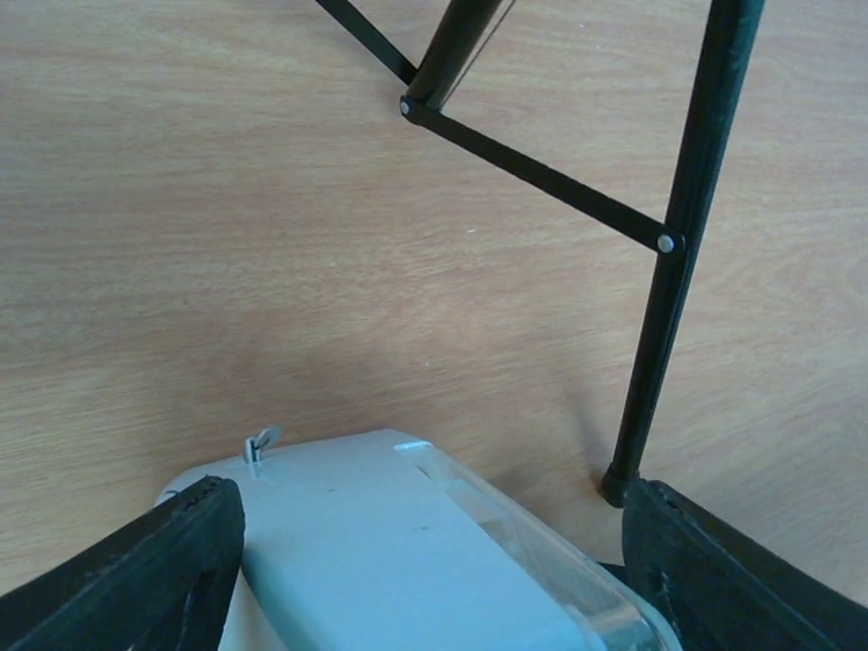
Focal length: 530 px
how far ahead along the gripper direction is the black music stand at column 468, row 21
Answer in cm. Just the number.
18.1
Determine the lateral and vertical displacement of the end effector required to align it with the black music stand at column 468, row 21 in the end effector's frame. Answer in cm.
1.3 right, then 8.9 up
